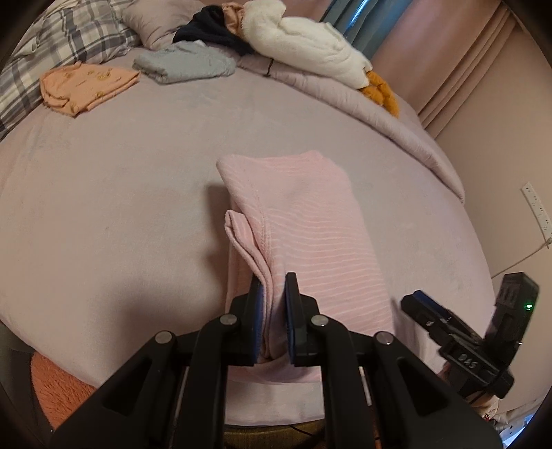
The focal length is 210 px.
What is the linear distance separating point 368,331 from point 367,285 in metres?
0.04

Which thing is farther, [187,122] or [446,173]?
[446,173]

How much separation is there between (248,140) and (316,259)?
9.33 inches

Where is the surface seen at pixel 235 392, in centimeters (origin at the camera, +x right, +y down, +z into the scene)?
(-3.4, 13.9, 13.2)

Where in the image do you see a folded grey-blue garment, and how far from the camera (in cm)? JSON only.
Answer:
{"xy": [186, 65], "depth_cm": 35.5}

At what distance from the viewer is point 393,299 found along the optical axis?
249mm

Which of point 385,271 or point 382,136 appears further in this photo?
point 382,136

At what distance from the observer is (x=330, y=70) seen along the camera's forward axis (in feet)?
1.72

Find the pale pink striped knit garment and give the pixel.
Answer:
(310,235)

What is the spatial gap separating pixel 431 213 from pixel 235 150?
53.1cm

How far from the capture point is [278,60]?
502mm

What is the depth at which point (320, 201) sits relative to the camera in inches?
7.98

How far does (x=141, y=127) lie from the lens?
0.804ft

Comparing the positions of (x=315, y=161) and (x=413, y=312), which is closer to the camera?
(x=413, y=312)

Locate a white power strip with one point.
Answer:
[538,210]

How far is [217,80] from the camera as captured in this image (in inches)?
16.27

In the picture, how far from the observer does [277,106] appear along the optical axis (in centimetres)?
43.0

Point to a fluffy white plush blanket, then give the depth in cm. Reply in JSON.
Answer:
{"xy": [304, 48], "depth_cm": 43.9}

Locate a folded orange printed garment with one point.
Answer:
(86, 86)

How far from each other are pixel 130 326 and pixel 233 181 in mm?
147

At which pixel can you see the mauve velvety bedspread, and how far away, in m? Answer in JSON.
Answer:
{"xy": [120, 207], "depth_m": 0.177}

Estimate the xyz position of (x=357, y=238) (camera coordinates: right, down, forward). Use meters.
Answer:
(0.083, 0.014, 0.205)

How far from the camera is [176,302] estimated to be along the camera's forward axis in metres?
0.16
